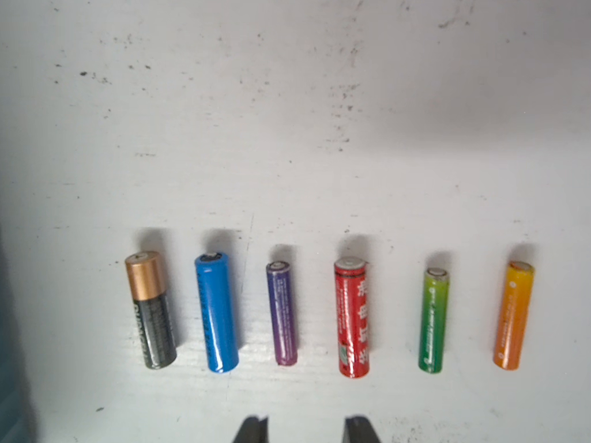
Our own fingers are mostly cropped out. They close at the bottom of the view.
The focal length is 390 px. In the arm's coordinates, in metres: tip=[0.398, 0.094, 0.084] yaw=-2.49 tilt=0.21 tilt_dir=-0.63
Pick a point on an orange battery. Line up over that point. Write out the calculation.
Orange battery: at (520, 271)
Going straight down, the gripper lands at: (308, 292)
Gap right in the picture: about 0.084 m
Gap up in the picture: about 0.015 m
Picture right, in the arm's axes = (cos(yaw), sin(yaw)) = (cos(-2.49), sin(-2.49)) = (-0.795, -0.606)
Picture up, in the arm's axes = (-sin(yaw), cos(yaw)) = (0.606, -0.795)
Move = gap right * picture right + gap up * picture up = 0.084 * (-0.795, -0.606) + 0.015 * (0.606, -0.795) = (-0.058, -0.063) m
New position = tip + move = (0.398, 0.094) + (-0.058, -0.063) = (0.340, 0.031) m
Length of the move = sqrt((-0.058)^2 + (-0.063)^2) = 0.086 m
Lined up already (within 0.02 m)? 0.086 >= 0.02, so no
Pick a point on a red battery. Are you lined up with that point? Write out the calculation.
Red battery: at (350, 269)
Going straight down, the gripper lands at: (308, 292)
Gap right in the picture: about 0.017 m
Gap up in the picture: about 0.015 m
Picture right, in the arm's axes = (cos(yaw), sin(yaw)) = (cos(-2.49), sin(-2.49)) = (-0.795, -0.606)
Picture up, in the arm's axes = (-sin(yaw), cos(yaw)) = (0.606, -0.795)
Move = gap right * picture right + gap up * picture up = 0.017 * (-0.795, -0.606) + 0.015 * (0.606, -0.795) = (-0.004, -0.022) m
New position = tip + move = (0.398, 0.094) + (-0.004, -0.022) = (0.394, 0.072) m
Length of the move = sqrt((-0.004)^2 + (-0.022)^2) = 0.022 m
Lined up (within 0.02 m)? 0.022 >= 0.02, so no
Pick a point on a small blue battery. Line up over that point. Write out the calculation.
Small blue battery: at (212, 264)
Going straight down, the gripper lands at: (308, 292)
Gap right in the picture: about -0.039 m
Gap up in the picture: about 0.015 m
Picture right, in the arm's axes = (cos(yaw), sin(yaw)) = (cos(-2.49), sin(-2.49)) = (-0.795, -0.606)
Picture up, in the arm's axes = (-sin(yaw), cos(yaw)) = (0.606, -0.795)
Move = gap right * picture right + gap up * picture up = -0.039 * (-0.795, -0.606) + 0.015 * (0.606, -0.795) = (0.040, 0.012) m
New position = tip + move = (0.398, 0.094) + (0.040, 0.012) = (0.438, 0.106) m
Length of the move = sqrt(0.040^2 + 0.012^2) = 0.042 m
Lined up already (within 0.02 m)? 0.042 >= 0.02, so no
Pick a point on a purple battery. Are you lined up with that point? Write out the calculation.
Purple battery: at (278, 269)
Going straight down, the gripper lands at: (308, 292)
Gap right in the picture: about -0.013 m
Gap up in the picture: about 0.013 m
Picture right, in the arm's axes = (cos(yaw), sin(yaw)) = (cos(-2.49), sin(-2.49)) = (-0.795, -0.606)
Picture up, in the arm's axes = (-sin(yaw), cos(yaw)) = (0.606, -0.795)
Move = gap right * picture right + gap up * picture up = -0.013 * (-0.795, -0.606) + 0.013 * (0.606, -0.795) = (0.018, -0.002) m
New position = tip + move = (0.398, 0.094) + (0.018, -0.002) = (0.416, 0.092) m
Length of the move = sqrt(0.018^2 + (-0.002)^2) = 0.018 m
Lined up (within 0.02 m)? 0.018 < 0.02, so yes
